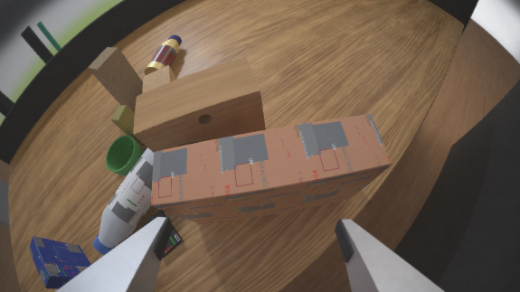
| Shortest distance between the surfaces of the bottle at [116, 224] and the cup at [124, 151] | 6 millimetres |
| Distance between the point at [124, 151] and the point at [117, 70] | 133 millimetres |
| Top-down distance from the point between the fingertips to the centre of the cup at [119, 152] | 223 millimetres |
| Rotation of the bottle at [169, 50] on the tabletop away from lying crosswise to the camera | 82° |
